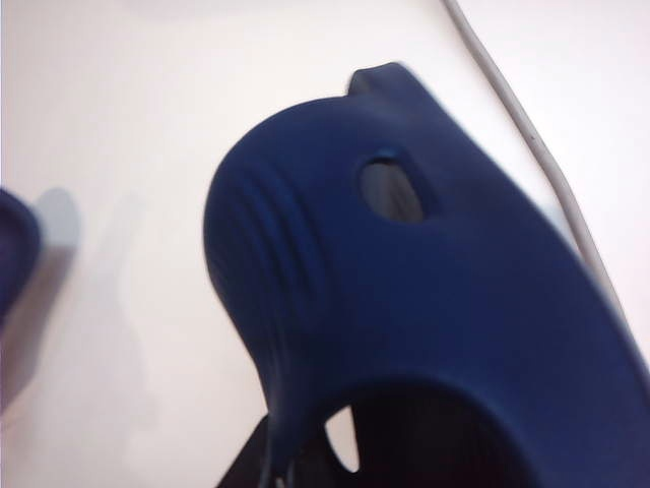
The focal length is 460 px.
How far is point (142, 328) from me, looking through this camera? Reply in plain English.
Measured from the camera, point (142, 328) is 35.7 cm away.

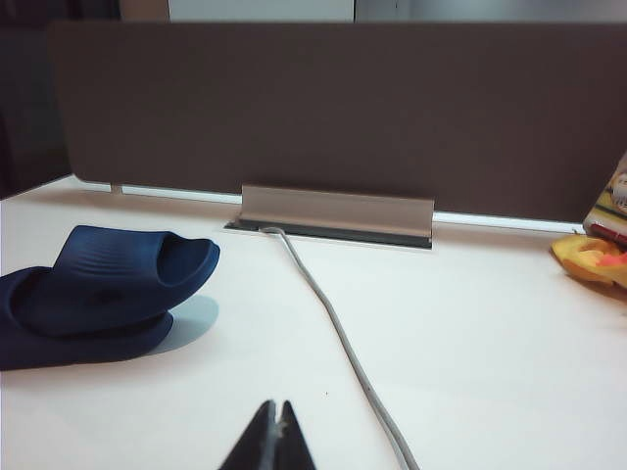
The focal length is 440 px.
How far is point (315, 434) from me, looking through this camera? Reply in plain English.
Measured from the camera, point (315, 434) is 37.6 cm away.

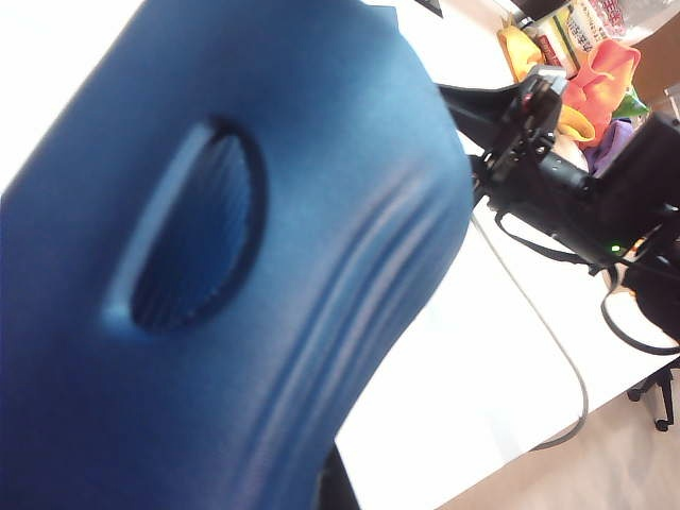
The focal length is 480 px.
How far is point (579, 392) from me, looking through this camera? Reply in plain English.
Measured from the camera, point (579, 392) is 62.7 cm away.

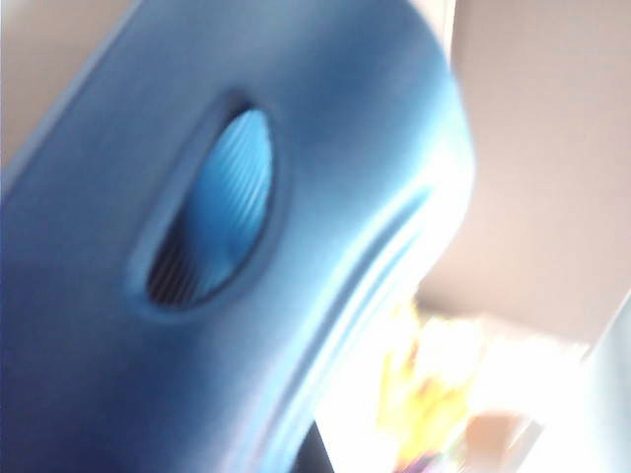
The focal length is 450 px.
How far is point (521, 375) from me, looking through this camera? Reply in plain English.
Measured from the camera, point (521, 375) is 80.3 cm away.

